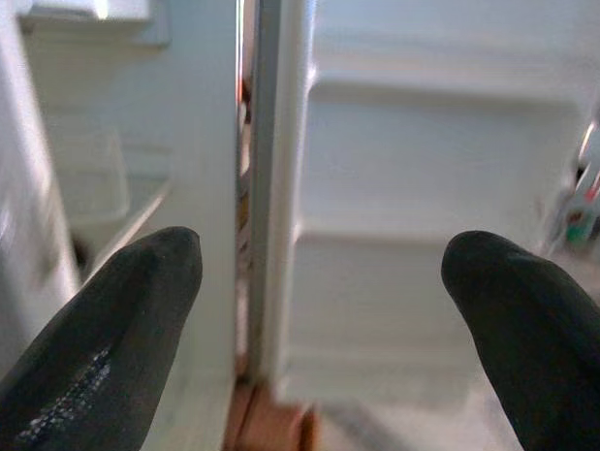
Query: Need depth of point (x=329, y=39) from the camera. No need to be exact.
Result: roughly 0.38 m
Query: Tell me which of point (x=330, y=43) and point (x=140, y=268) sits nearer to the lens.
Result: point (x=140, y=268)
Query: How much deeper does point (x=253, y=204) sit in the image than point (x=491, y=306)? No need to be exact.
Result: roughly 0.42 m
Query: How far is point (x=239, y=210) beyond point (x=300, y=109) as seen from the camera? No need to be exact.
Result: roughly 0.10 m
Query: Now find how far point (x=491, y=306) is from point (x=329, y=39). No need to be exact.
Result: roughly 0.36 m
